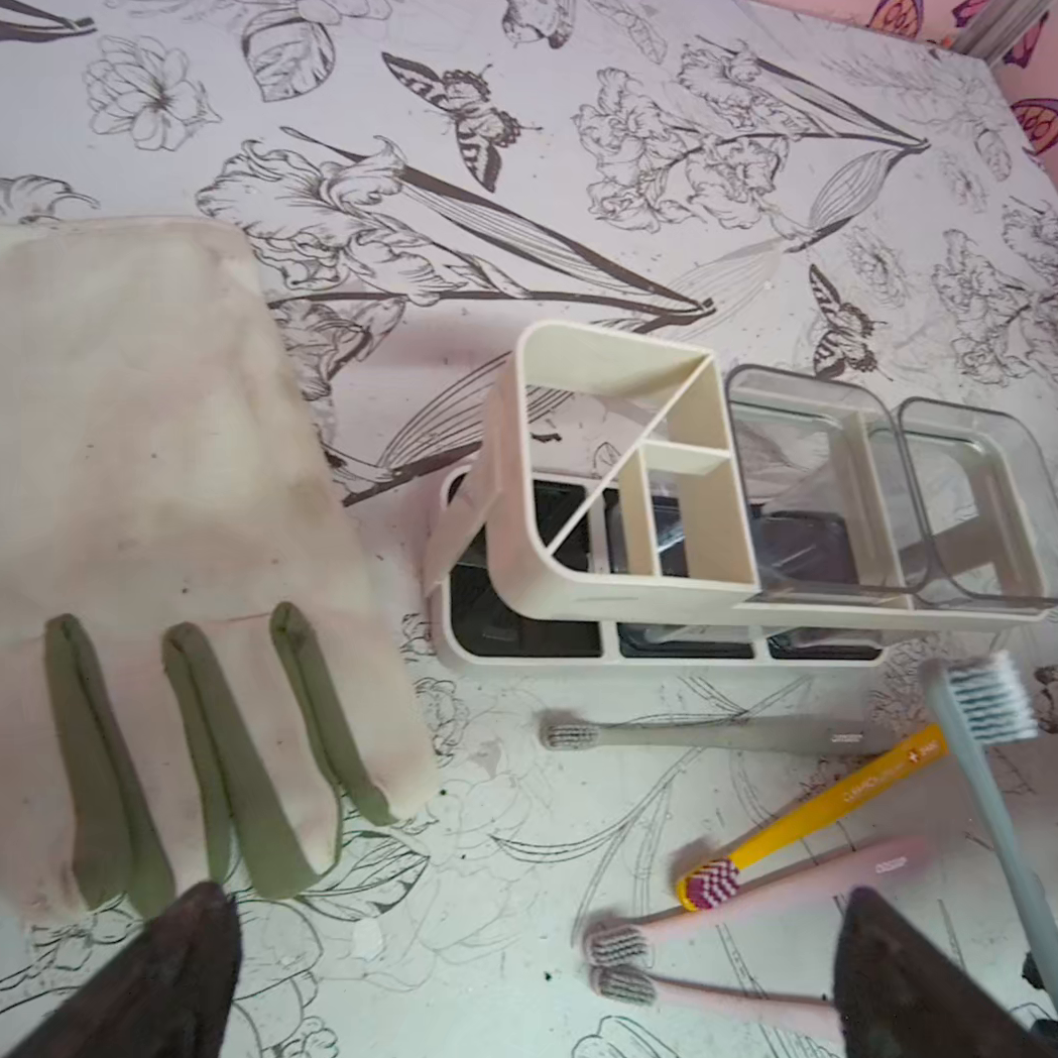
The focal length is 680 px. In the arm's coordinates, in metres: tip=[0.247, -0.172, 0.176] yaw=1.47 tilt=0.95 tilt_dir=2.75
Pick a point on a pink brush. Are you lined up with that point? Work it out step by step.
Pink brush: pixel (619, 941)
Going straight down, the gripper lands at: (365, 894)
Error right in the picture ≈ 0.097 m
Error up in the picture ≈ -0.017 m
Picture right, in the arm's axes = (cos(yaw), sin(yaw)) = (cos(1.47), sin(1.47)) = (0.101, 0.995)
Picture up, in the arm's axes = (-sin(yaw), cos(yaw)) = (-0.995, 0.101)
Move = error right * picture right + error up * picture up = 0.097 * (0.101, 0.995) + (-0.017) * (-0.995, 0.101) = (0.027, 0.095) m
Target = tip + move = (0.247, -0.172) + (0.027, 0.095) = (0.274, -0.077) m
Length of the move = sqrt(0.027^2 + 0.095^2) = 0.099 m
Lined up (within 0.02 m)? 0.099 >= 0.02, so no
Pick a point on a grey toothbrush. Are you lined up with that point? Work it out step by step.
Grey toothbrush: pixel (976, 693)
Going straight down, the gripper lands at: (365, 894)
Error right in the picture ≈ 0.095 m
Error up in the picture ≈ 0.037 m
Picture right, in the arm's axes = (cos(yaw), sin(yaw)) = (cos(1.47), sin(1.47)) = (0.101, 0.995)
Picture up, in the arm's axes = (-sin(yaw), cos(yaw)) = (-0.995, 0.101)
Move = error right * picture right + error up * picture up = 0.095 * (0.101, 0.995) + 0.037 * (-0.995, 0.101) = (-0.027, 0.098) m
Target = tip + move = (0.247, -0.172) + (-0.027, 0.098) = (0.220, -0.074) m
Length of the move = sqrt((-0.027)^2 + 0.098^2) = 0.102 m
Lined up (within 0.02 m)? 0.102 >= 0.02, so no
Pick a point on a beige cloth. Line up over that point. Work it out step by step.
Beige cloth: pixel (129, 495)
Going straight down, the gripper lands at: (365, 894)
Error right in the picture ≈ -0.097 m
Error up in the picture ≈ 0.122 m
Picture right, in the arm's axes = (cos(yaw), sin(yaw)) = (cos(1.47), sin(1.47)) = (0.101, 0.995)
Picture up, in the arm's axes = (-sin(yaw), cos(yaw)) = (-0.995, 0.101)
Move = error right * picture right + error up * picture up = -0.097 * (0.101, 0.995) + 0.122 * (-0.995, 0.101) = (-0.131, -0.084) m
Target = tip + move = (0.247, -0.172) + (-0.131, -0.084) = (0.116, -0.256) m
Length of the move = sqrt((-0.131)^2 + (-0.084)^2) = 0.156 m
Already lined up (within 0.02 m)? 0.156 >= 0.02, so no
